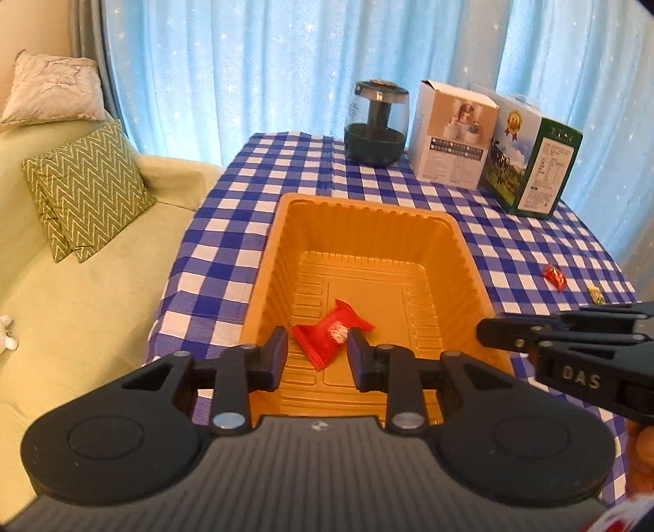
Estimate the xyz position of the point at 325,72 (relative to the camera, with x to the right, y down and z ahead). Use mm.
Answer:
(19, -523, 742)

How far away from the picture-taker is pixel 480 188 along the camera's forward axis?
0.565 m

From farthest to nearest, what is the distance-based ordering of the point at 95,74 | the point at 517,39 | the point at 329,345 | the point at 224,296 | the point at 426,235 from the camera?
the point at 95,74 → the point at 517,39 → the point at 426,235 → the point at 224,296 → the point at 329,345

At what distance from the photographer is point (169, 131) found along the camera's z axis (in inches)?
40.28

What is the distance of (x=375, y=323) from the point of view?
30.7cm

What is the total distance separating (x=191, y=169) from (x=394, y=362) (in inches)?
40.25

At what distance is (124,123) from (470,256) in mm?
1341

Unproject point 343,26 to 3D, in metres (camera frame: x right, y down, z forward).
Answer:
(0.067, -0.616, 0.637)

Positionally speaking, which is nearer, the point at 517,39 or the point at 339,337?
the point at 339,337

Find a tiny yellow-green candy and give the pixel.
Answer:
[595,295]

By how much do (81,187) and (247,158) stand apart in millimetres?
641

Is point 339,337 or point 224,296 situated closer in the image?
point 339,337

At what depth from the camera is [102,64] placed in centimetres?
80.4

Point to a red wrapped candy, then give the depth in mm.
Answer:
[331,332], 267 mm

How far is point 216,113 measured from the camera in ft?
3.004

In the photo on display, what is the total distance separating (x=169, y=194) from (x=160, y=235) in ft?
0.648

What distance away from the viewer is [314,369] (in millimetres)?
265

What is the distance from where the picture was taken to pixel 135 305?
0.697m

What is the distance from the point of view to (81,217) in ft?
2.472
